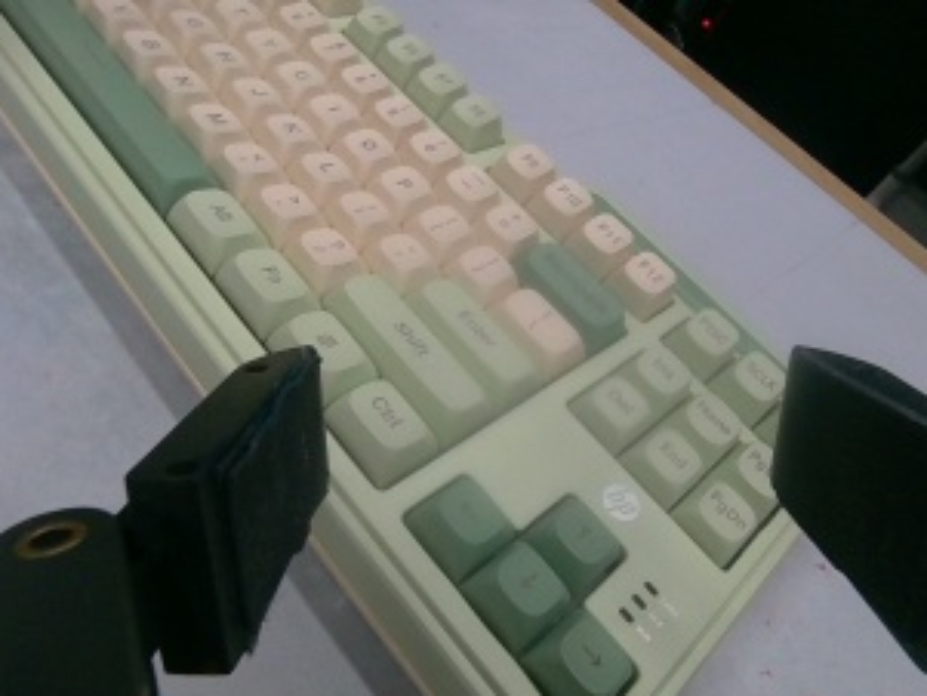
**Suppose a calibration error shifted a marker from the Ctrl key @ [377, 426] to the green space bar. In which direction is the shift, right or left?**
Left

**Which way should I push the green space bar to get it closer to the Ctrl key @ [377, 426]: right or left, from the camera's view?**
Right

